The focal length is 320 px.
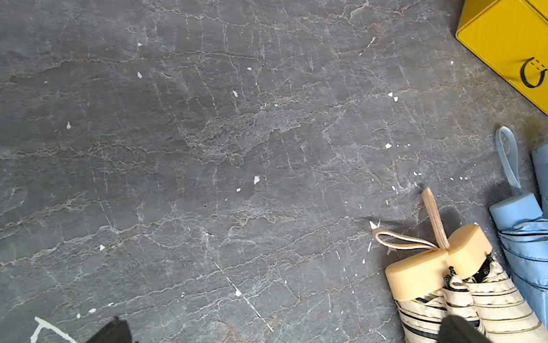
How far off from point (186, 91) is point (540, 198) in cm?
40.8

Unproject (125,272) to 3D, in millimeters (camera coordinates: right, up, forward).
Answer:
(-95, -60, 209)

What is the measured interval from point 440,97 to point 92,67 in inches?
13.19

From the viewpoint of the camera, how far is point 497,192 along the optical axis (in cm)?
33.9

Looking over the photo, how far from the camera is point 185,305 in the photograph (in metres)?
0.216

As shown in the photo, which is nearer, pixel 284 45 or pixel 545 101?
pixel 284 45

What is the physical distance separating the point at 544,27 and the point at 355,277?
338mm

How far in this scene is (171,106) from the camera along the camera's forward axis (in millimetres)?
242

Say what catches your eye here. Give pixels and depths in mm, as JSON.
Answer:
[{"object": "beige umbrellas", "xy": [509, 321], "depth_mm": 254}]

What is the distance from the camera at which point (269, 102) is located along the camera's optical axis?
27.1 centimetres

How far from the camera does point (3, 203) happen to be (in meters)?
0.196

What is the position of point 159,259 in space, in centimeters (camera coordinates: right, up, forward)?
(-7.6, -5.4, 21.7)

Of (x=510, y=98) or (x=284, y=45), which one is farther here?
(x=510, y=98)

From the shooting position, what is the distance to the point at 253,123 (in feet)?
0.856

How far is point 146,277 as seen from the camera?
212mm

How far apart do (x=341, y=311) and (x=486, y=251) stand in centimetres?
13.9

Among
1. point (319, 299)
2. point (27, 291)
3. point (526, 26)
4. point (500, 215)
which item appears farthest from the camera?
point (526, 26)

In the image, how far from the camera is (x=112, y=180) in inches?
8.58
